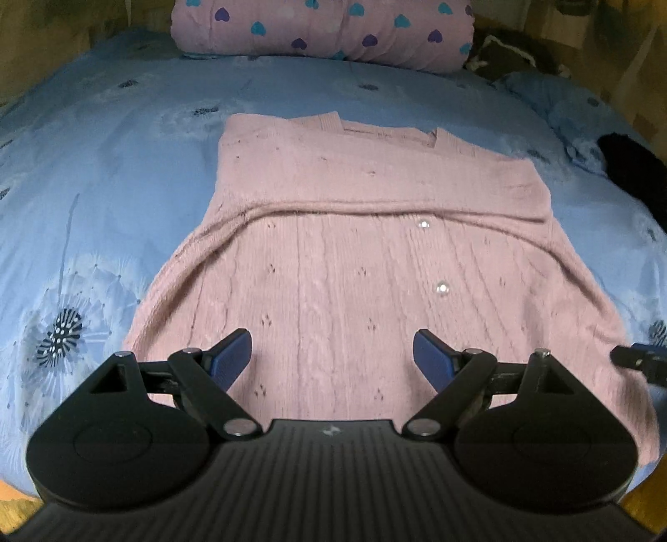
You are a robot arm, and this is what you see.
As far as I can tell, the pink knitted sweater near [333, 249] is 25 cm from the camera.
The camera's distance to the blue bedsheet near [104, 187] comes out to 29 cm.
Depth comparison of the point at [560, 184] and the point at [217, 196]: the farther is the point at [560, 184].
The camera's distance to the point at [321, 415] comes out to 16 cm.
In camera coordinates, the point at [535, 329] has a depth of 21 cm.
